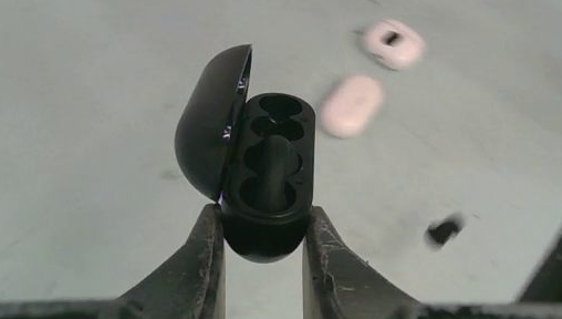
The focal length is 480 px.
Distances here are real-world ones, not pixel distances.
Distance of the spot at (357, 152) relative to the spot at (21, 248)? A rough figure will do.
about 0.28 metres
Estimate the distance that separates the spot at (40, 166) and the spot at (341, 132). A rough figure will do.
about 0.26 metres
distance camera the spot at (357, 152)
A rough figure will do.
about 0.41 metres
distance camera the spot at (21, 248)
A rough figure will do.
about 0.37 metres
depth from camera for the spot at (147, 116)
A rough figure will do.
about 0.43 metres
Check whether the distance from the camera to the spot at (40, 166) exceeds 0.19 metres.
yes
Would you say the spot at (303, 106) or the spot at (341, 132) is farther from the camera?
the spot at (341, 132)
